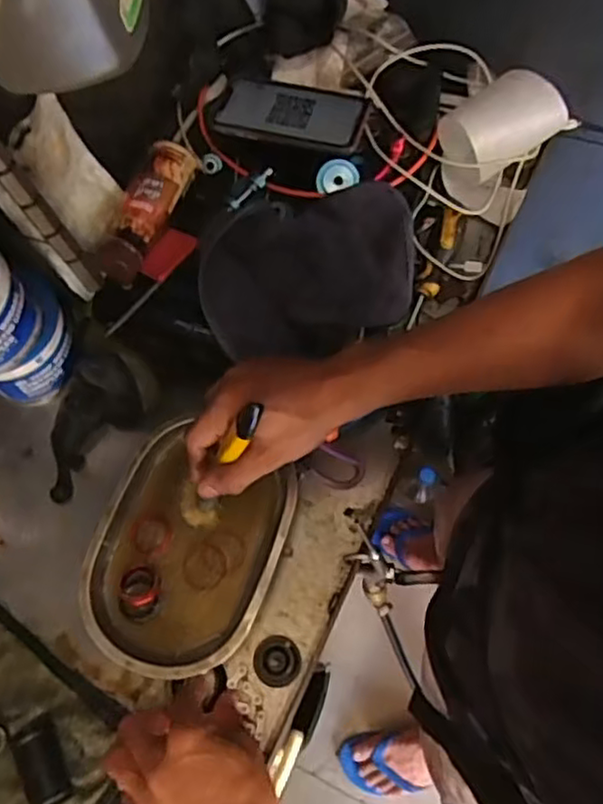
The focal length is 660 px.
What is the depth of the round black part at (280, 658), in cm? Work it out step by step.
Opposite edges: (277, 635), (277, 688)
Physical size ≈ 4.3 cm
Size in the image = 688 - 635 = 53 px
Depth = focal length * physical size / size in the image = 660 * 4.3 / 53 = 53.5 cm
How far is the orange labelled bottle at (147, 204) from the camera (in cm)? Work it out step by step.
Opposite edges: (182, 146), (106, 278)
Physical size ≈ 14.5 cm
Size in the image = sqrt((182 - 106)^2 + (278 - 146)^2) = 152 px
Depth = focal length * physical size / size in the image = 660 * 14.5 / 152 = 63.0 cm
